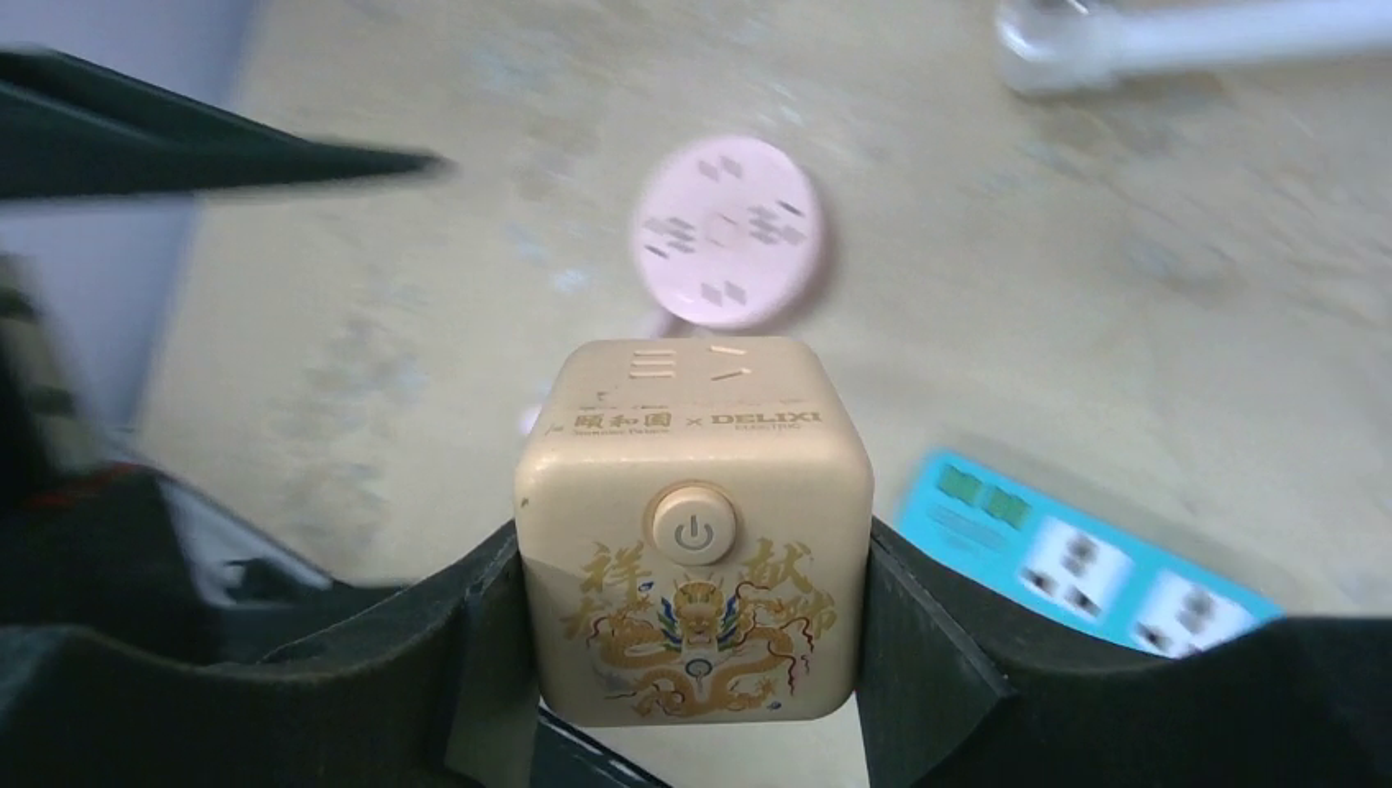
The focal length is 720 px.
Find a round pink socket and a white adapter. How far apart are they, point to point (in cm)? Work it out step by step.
Round pink socket: pixel (728, 220), depth ≈ 37.0 cm
White adapter: pixel (693, 488), depth ≈ 10.4 cm
Difference across the image ≈ 10.8 cm
Depth difference = 37.0 - 10.4 = 26.6 cm
Total distance = √(difference across the image² + depth difference²) = √(10.8² + 26.6²) = 28.7 cm
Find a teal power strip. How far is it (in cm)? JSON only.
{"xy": [1056, 558], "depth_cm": 31.5}
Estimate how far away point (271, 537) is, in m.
0.507
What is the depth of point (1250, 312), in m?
0.319
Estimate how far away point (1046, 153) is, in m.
0.348
